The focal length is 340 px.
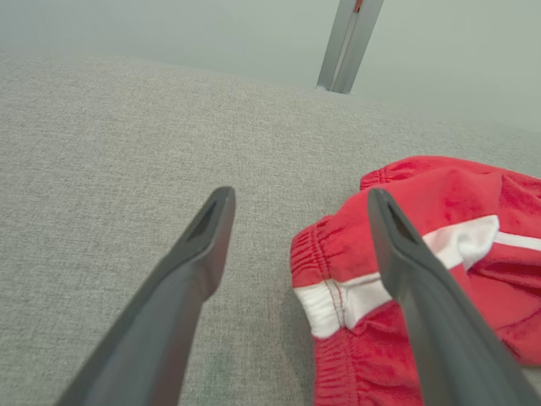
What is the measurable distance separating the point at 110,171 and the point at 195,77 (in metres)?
0.178

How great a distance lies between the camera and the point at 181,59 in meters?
0.660

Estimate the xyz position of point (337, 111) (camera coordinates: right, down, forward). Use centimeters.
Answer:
(7.4, -10.1, 35.5)

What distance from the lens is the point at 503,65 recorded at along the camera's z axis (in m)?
0.660

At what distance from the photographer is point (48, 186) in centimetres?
20.9

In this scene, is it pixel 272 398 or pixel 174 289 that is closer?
pixel 174 289

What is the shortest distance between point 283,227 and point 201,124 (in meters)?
0.126

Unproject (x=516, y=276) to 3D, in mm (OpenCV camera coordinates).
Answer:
(132, 40, 171)

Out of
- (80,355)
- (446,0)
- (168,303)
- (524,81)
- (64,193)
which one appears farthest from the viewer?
(524,81)

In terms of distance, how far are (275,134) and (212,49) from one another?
449 millimetres

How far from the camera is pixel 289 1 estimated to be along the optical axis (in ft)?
1.928

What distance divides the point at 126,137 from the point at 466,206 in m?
0.233

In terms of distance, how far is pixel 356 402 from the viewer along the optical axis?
0.429 ft

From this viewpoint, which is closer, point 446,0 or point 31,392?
point 31,392

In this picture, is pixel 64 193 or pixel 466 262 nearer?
pixel 466 262

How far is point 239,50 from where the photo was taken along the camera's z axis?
2.133 feet

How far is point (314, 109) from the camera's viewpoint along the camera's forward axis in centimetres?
34.7

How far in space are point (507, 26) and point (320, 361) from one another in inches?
30.57

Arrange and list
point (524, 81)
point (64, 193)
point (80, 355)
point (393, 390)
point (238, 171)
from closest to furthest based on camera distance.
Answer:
point (393, 390), point (80, 355), point (64, 193), point (238, 171), point (524, 81)

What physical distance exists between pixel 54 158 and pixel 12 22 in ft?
1.942

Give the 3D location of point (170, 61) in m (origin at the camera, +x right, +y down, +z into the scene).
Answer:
(-0.200, -0.286, 0.662)

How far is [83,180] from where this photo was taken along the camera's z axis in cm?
21.7

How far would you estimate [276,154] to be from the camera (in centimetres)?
26.9
